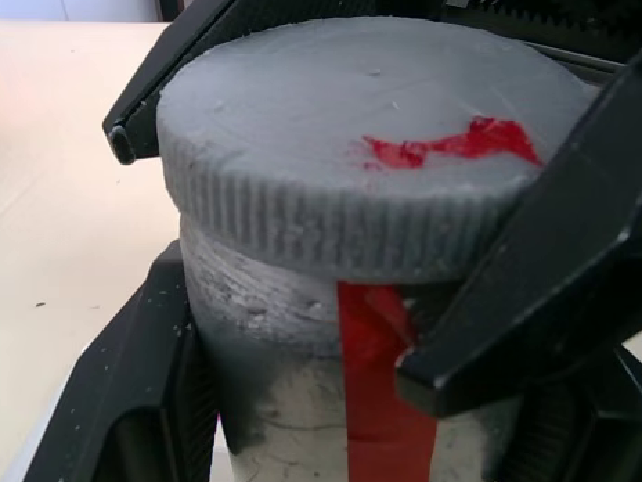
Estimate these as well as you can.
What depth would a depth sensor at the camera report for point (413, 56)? 2.7 in
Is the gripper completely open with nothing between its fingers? No, it's around a container.
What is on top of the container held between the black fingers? Lid
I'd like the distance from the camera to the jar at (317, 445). 2.6 in
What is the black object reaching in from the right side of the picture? It is one of the gripper's fingers.
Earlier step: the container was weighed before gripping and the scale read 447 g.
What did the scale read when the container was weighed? 447 g
